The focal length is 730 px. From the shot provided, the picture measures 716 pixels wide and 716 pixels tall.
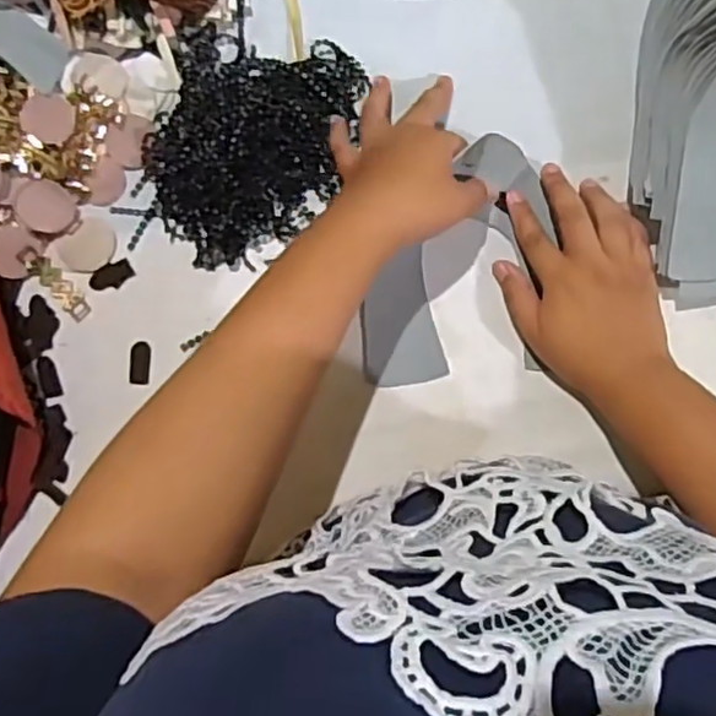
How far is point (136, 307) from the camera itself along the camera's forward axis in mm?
504

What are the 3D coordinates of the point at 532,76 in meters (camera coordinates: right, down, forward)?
(0.120, -0.193, 0.471)

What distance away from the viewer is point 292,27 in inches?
19.44

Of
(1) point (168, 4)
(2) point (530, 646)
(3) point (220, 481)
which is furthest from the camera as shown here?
(1) point (168, 4)

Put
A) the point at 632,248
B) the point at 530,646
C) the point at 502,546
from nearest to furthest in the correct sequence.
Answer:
the point at 530,646, the point at 502,546, the point at 632,248

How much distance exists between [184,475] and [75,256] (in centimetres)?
25.4

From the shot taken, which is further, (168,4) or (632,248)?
(168,4)

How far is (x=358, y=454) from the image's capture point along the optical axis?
476 millimetres

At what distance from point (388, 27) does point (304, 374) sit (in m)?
0.27

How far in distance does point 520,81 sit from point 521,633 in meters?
0.39

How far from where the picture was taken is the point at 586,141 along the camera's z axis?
0.46 m

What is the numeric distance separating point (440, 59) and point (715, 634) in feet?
1.33

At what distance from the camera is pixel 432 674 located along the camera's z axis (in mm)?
187

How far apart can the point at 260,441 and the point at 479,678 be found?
17.5cm

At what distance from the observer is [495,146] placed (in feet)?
1.46

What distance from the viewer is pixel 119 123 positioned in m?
0.50

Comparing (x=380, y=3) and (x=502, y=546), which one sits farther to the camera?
(x=380, y=3)

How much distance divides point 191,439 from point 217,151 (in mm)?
218

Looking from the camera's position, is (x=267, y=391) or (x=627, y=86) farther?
(x=627, y=86)

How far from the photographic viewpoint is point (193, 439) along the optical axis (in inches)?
12.67

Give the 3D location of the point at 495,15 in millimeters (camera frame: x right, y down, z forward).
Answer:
(95, -238, 474)

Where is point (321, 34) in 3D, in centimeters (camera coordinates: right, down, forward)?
(-2.5, -22.6, 49.1)

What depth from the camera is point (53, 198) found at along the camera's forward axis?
50.4 cm
